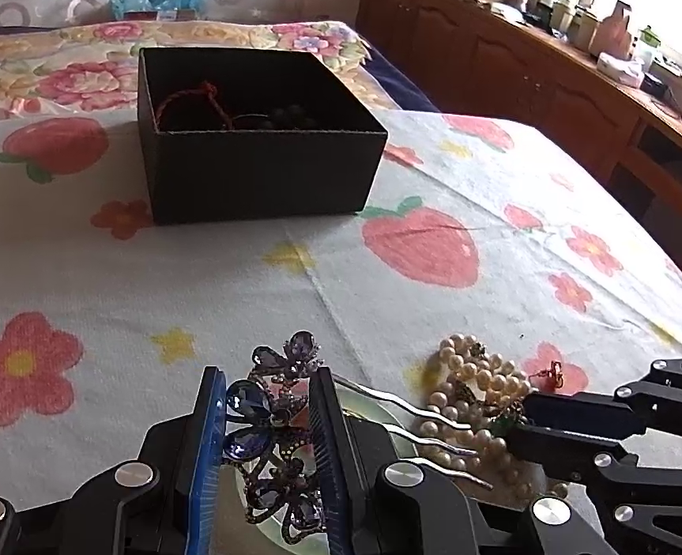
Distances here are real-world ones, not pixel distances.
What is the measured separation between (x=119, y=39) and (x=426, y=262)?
1.206 m

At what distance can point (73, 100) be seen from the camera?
0.843 m

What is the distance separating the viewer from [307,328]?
0.730 ft

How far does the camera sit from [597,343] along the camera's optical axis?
0.884 ft

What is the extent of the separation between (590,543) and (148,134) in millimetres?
254

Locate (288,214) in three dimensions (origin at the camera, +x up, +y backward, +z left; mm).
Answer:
(36, -274, 29)

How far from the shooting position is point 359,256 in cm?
26.9

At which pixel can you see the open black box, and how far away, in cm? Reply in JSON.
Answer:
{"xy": [261, 167], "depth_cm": 24.3}

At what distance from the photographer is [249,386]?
129 mm

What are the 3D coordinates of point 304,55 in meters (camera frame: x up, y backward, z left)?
(0.162, -0.329, 0.023)

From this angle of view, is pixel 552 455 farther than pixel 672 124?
No

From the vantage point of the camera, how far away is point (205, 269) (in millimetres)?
232

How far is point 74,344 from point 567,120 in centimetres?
150.4

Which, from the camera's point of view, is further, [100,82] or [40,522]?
[100,82]

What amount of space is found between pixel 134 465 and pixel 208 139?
17.5cm

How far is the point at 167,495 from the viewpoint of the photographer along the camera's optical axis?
0.245 ft

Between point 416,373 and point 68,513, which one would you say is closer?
point 68,513

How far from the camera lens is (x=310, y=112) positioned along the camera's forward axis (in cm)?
33.4
